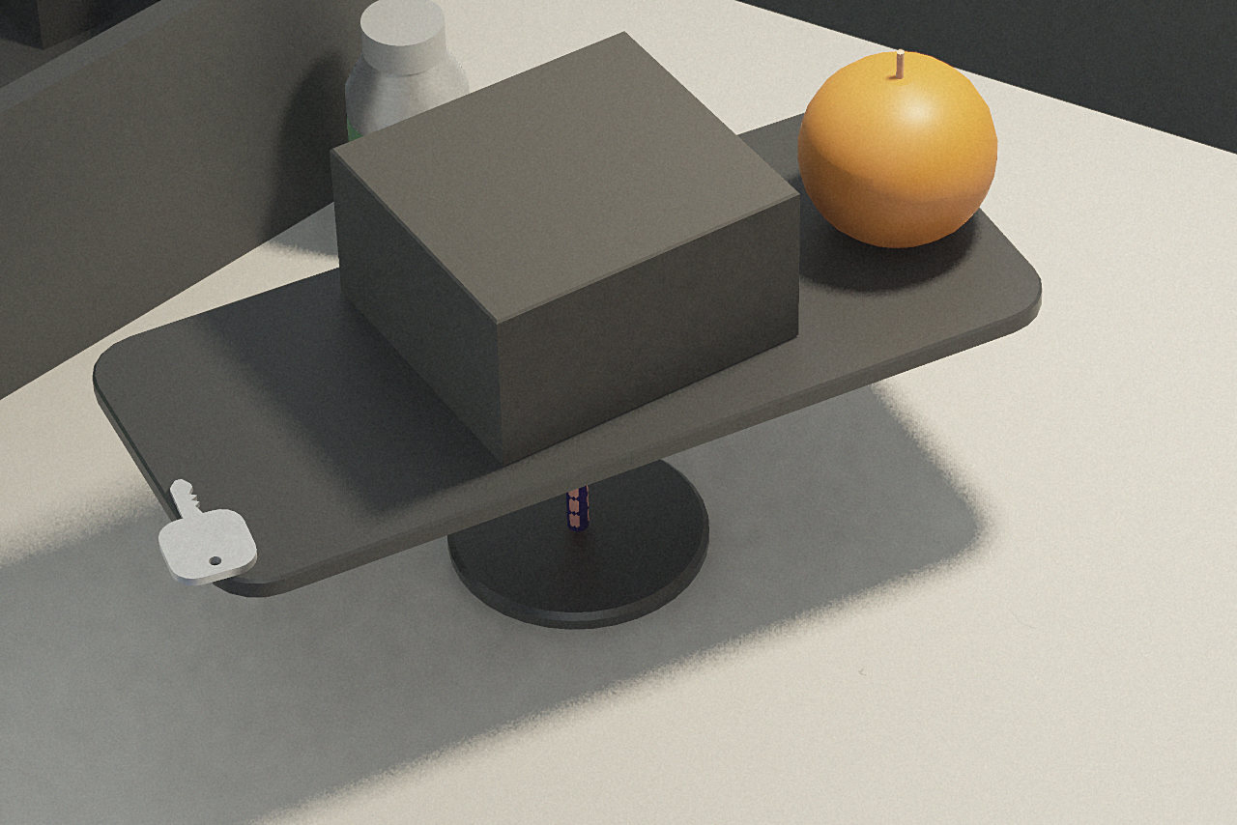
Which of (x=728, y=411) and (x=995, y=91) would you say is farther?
(x=995, y=91)

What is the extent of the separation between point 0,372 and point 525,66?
0.263 meters

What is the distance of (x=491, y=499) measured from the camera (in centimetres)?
134.7

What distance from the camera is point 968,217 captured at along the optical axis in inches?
55.89

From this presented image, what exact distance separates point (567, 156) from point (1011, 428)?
0.731 ft

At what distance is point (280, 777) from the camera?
139.4 centimetres

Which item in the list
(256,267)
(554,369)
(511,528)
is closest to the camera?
(554,369)

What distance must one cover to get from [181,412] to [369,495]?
2.90 inches

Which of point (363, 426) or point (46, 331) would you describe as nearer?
point (363, 426)

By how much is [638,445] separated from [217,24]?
10.17 inches

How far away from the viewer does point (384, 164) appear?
137.5cm

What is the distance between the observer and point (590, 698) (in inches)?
55.80

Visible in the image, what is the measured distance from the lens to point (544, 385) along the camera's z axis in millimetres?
1346

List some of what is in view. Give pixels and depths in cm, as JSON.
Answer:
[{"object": "key", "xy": [205, 541], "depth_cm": 133.1}]

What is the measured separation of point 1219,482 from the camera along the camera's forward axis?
148.8cm

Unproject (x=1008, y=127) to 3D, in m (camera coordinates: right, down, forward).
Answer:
(0.148, -0.109, 1.636)

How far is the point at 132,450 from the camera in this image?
1370 mm

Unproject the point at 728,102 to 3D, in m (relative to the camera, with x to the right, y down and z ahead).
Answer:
(0.042, -0.119, 1.651)
